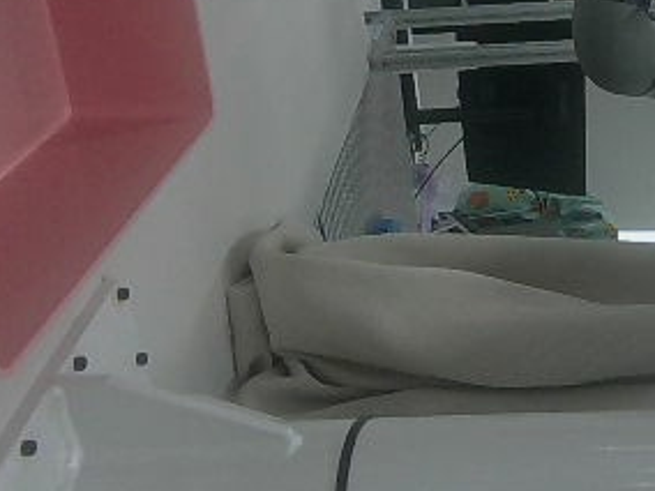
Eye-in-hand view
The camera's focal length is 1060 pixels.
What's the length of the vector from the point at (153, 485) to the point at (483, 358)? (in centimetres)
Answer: Just about 41.3 centimetres.
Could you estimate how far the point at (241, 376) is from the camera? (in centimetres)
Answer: Depth: 111.1 centimetres.
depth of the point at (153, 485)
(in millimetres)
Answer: I'd say 718 millimetres.
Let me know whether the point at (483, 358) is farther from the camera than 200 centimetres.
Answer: nope
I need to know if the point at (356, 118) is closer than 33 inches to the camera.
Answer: nope
